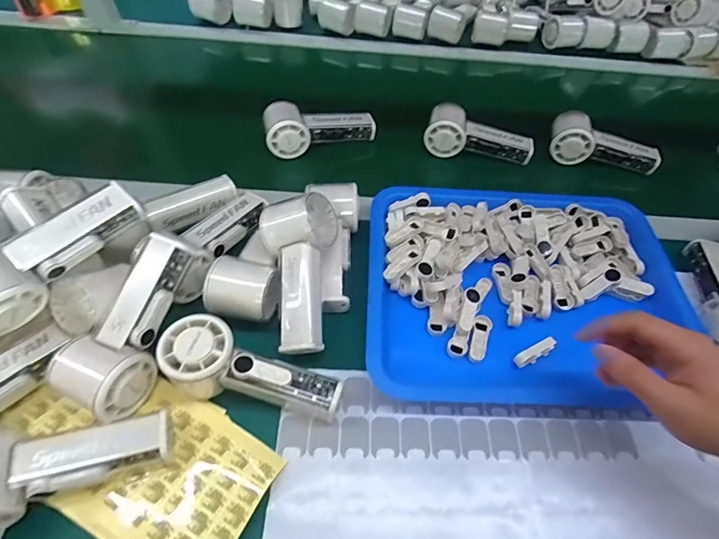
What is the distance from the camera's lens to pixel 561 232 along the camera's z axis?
0.469 m

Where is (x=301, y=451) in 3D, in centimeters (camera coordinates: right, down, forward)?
(-4.8, 15.3, 35.1)

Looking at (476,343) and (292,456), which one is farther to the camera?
(476,343)

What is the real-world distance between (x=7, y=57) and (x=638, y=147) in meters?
1.644

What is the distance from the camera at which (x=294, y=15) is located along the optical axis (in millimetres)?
817

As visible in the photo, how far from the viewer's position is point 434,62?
2.739 ft

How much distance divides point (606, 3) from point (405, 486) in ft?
3.109

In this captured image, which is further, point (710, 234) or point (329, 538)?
point (710, 234)

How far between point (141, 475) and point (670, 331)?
0.413m

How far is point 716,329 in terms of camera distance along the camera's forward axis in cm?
39.1

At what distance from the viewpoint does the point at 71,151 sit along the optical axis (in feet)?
4.851

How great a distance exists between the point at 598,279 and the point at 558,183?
25.5 cm

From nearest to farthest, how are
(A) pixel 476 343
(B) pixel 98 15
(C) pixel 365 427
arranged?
(C) pixel 365 427 → (A) pixel 476 343 → (B) pixel 98 15

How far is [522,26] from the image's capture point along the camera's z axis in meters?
0.783

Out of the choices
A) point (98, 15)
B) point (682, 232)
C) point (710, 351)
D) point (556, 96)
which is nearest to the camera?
point (710, 351)

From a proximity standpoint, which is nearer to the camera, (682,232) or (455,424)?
(455,424)

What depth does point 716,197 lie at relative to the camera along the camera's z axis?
2.084ft

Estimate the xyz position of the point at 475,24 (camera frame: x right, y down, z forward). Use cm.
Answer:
(22.9, -48.1, 80.1)

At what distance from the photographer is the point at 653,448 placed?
35.4 cm

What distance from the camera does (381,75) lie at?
0.848m

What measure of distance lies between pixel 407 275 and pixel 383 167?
0.255 metres

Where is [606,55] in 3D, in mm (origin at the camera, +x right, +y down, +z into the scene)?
(508, -440, 824)

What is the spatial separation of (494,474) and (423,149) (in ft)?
1.419
